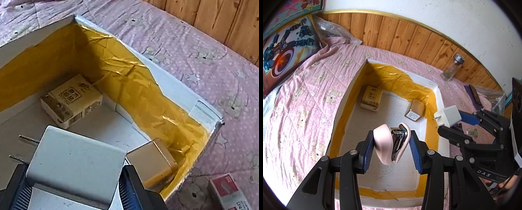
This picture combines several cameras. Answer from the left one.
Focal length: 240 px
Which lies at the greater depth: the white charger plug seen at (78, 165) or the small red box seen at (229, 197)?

That's the small red box.

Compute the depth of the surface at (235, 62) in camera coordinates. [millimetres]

I'd say 491mm.

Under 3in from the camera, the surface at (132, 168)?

No

